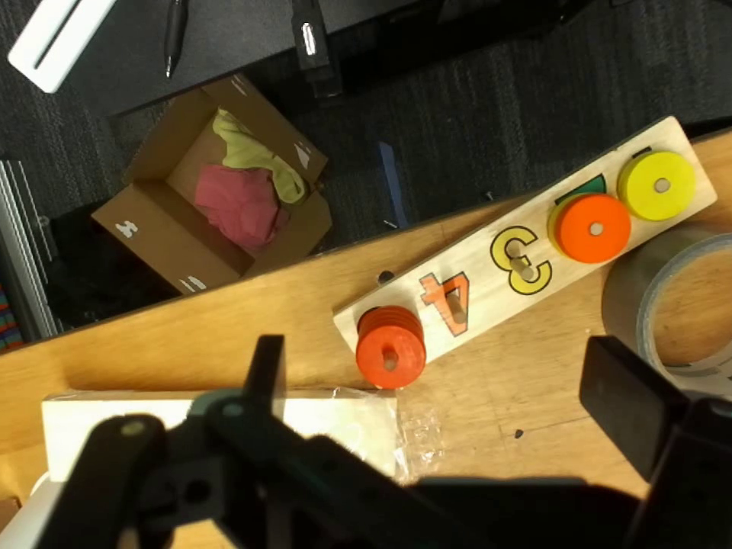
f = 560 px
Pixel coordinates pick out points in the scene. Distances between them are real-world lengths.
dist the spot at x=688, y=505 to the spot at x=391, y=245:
273 mm
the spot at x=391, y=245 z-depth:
350 mm
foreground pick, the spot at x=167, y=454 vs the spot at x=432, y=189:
the spot at x=167, y=454
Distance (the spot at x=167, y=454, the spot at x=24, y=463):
388 mm
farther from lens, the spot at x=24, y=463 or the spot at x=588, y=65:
the spot at x=588, y=65
